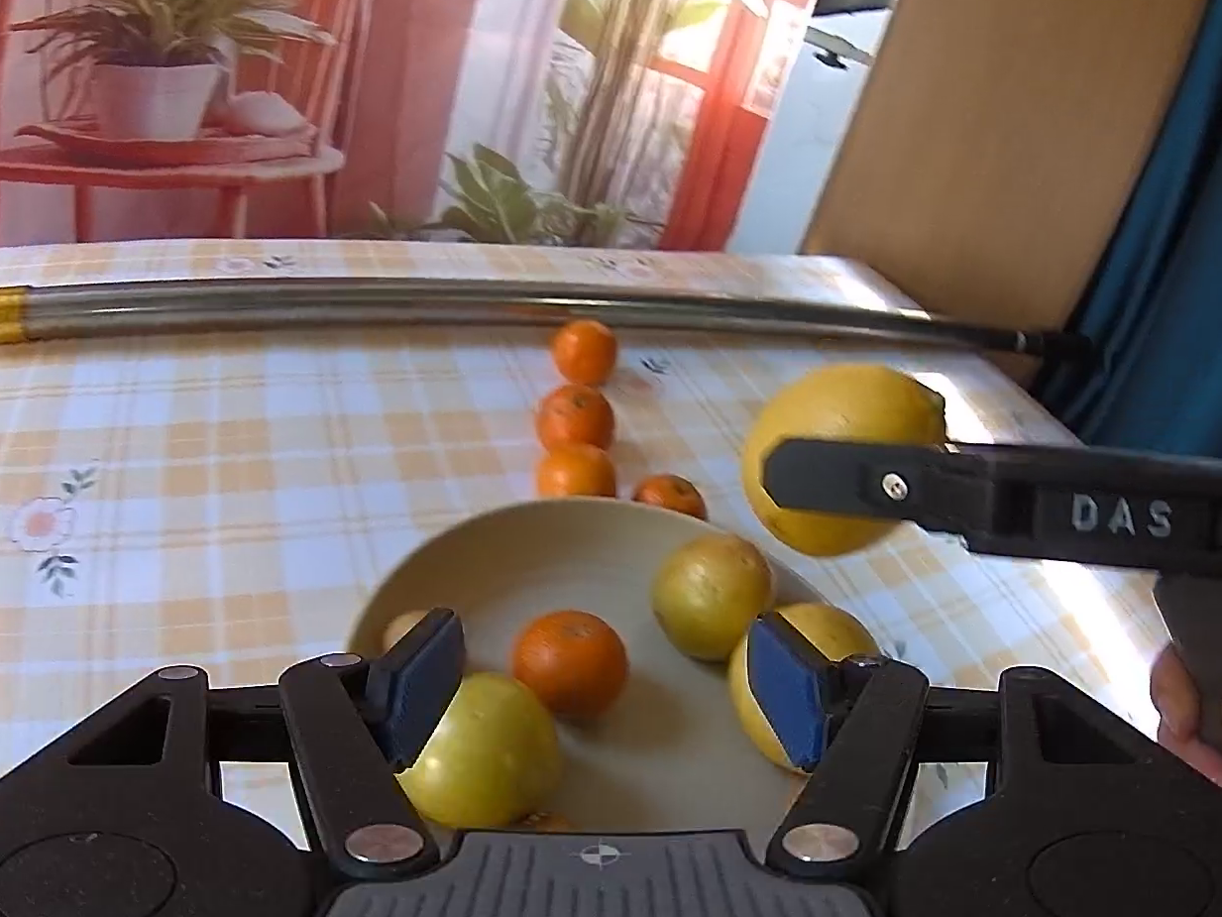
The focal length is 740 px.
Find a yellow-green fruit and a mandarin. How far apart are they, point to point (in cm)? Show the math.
Yellow-green fruit: pixel (483, 746), depth ≈ 17.9 cm
Mandarin: pixel (569, 662), depth ≈ 22.2 cm
Offset in the image plane ≈ 2.3 cm
Depth offset = 22.2 - 17.9 = 4.3 cm
Distance = √(offset in the image plane² + depth offset²) = √(2.3² + 4.3²) = 4.9 cm
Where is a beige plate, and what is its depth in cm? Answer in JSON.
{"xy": [458, 563], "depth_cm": 26.3}
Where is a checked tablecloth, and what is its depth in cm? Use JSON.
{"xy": [220, 454], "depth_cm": 29.6}
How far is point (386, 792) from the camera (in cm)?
6.8
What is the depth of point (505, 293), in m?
0.428
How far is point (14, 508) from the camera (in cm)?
23.4
